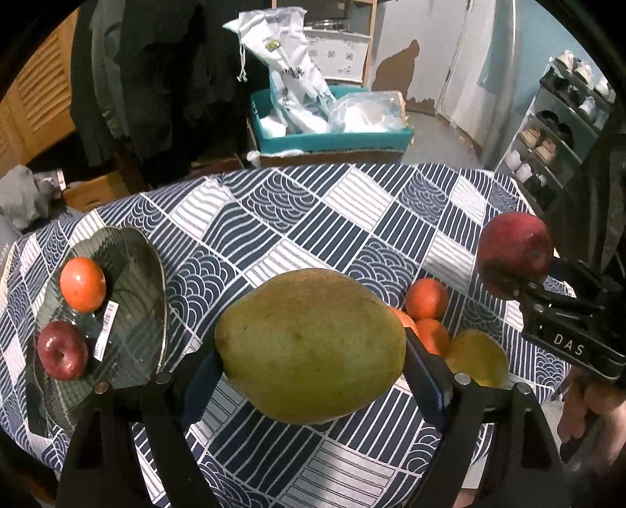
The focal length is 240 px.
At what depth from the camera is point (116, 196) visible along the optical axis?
0.588 m

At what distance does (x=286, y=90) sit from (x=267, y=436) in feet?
1.848

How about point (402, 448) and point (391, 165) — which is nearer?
point (402, 448)

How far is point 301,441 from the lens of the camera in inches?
6.08

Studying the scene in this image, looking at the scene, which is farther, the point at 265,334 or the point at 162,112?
the point at 162,112

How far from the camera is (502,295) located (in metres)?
0.140

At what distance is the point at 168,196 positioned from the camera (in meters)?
0.268

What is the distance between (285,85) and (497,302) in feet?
1.777

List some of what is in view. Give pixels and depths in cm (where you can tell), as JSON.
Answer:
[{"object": "green mango", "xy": [311, 346], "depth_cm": 7.7}, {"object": "small red apple", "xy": [62, 351]}, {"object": "yellow-green pear", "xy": [477, 364], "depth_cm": 15.5}, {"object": "tangerine", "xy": [83, 284]}, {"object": "worktop", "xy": [297, 235], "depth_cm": 26.6}, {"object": "dark glass plate", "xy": [133, 274]}]

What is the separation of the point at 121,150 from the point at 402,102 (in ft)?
2.232

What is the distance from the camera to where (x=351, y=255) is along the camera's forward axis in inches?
10.43

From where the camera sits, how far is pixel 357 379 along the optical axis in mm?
76

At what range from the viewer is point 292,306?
0.085 meters

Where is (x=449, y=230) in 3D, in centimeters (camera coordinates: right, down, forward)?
(19.9, -4.8, 30.3)

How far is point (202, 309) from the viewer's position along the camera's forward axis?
19.6cm

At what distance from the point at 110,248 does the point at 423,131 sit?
1.624 meters

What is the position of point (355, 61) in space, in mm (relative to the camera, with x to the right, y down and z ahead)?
(128, -593, 510)

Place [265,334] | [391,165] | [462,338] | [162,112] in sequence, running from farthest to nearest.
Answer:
[162,112]
[391,165]
[462,338]
[265,334]
